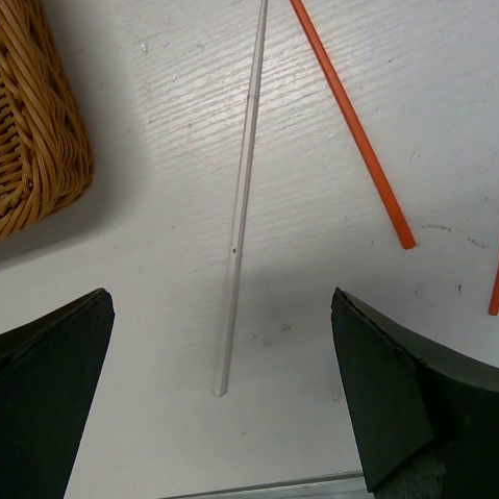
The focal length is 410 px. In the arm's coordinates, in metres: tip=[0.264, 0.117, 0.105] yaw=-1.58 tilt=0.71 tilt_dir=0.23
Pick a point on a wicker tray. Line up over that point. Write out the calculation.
Wicker tray: at (30, 134)
Going straight down, the gripper lands at: (261, 252)
Gap right in the picture ≈ -0.098 m
Gap up in the picture ≈ 0.063 m
Picture right, in the arm's axes = (cos(yaw), sin(yaw)) = (cos(-1.58), sin(-1.58)) = (-0.009, -1.000)
Picture up, in the arm's axes = (-sin(yaw), cos(yaw)) = (1.000, -0.009)
Move = gap right × picture right + gap up × picture up = -0.098 × (-0.009, -1.000) + 0.063 × (1.000, -0.009) = (0.064, 0.097) m
New position = tip + move = (0.264, 0.117) + (0.064, 0.097) = (0.328, 0.214) m
Distance to move = √(0.064² + 0.097²) = 0.116 m
Lined up already (within 0.02 m)? 0.116 ≥ 0.02, so no
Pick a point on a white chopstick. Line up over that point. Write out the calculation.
White chopstick: at (241, 207)
Going straight down, the gripper lands at: (261, 252)
Gap right in the picture ≈ -0.011 m
Gap up in the picture ≈ 0.026 m
Picture right, in the arm's axes = (cos(yaw), sin(yaw)) = (cos(-1.58), sin(-1.58)) = (-0.009, -1.000)
Picture up, in the arm's axes = (-sin(yaw), cos(yaw)) = (1.000, -0.009)
Move = gap right × picture right + gap up × picture up = -0.011 × (-0.009, -1.000) + 0.026 × (1.000, -0.009) = (0.026, 0.011) m
New position = tip + move = (0.264, 0.117) + (0.026, 0.011) = (0.290, 0.128) m
Distance to move = √(0.026² + 0.011²) = 0.028 m
Lined up already (within 0.02 m)? 0.028 ≥ 0.02, so no
